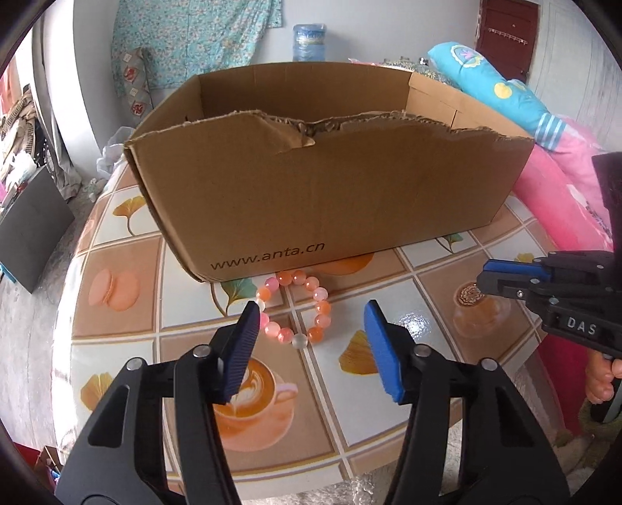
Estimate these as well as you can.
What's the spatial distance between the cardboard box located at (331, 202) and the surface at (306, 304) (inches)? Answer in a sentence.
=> The actual distance between the cardboard box located at (331, 202) and the surface at (306, 304) is close to 2.7 inches.
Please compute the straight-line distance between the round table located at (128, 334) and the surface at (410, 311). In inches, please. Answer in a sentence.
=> The distance from the round table located at (128, 334) to the surface at (410, 311) is 8.0 inches.
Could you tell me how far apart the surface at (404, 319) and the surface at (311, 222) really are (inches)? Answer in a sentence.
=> A straight line from the surface at (404, 319) to the surface at (311, 222) would be 3.6 inches long.
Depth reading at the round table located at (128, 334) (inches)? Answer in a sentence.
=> Measured from the camera, the round table located at (128, 334) is 4.9 inches away.
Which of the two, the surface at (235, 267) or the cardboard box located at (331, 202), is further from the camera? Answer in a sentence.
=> Comparing how far the surface at (235, 267) and the cardboard box located at (331, 202) are from the camera, the farther is the surface at (235, 267).
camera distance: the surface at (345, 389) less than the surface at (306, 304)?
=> yes
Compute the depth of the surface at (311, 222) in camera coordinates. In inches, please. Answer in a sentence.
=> Seen from the camera, the surface at (311, 222) lies at a depth of 5.4 inches.
